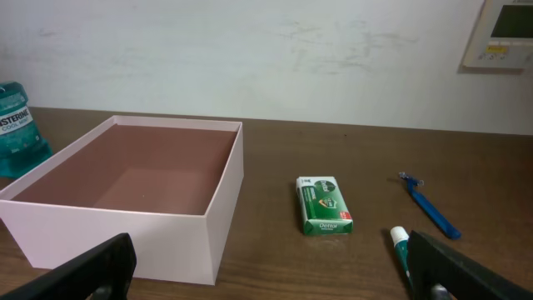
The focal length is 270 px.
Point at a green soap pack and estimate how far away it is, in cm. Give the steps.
Position in the image: (326, 216)
Opposite edges: (301, 208), (344, 201)
Size in pixels = √((344 − 301)² + (208 − 201)²) = 44 px
Actual size ≈ 5.6 cm
Depth = focal length × actual size ÷ size in pixels = 270 × 5.6 ÷ 44 = 34.4 cm
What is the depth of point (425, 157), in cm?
49.6
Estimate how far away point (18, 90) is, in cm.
39.7
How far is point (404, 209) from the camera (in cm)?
36.8
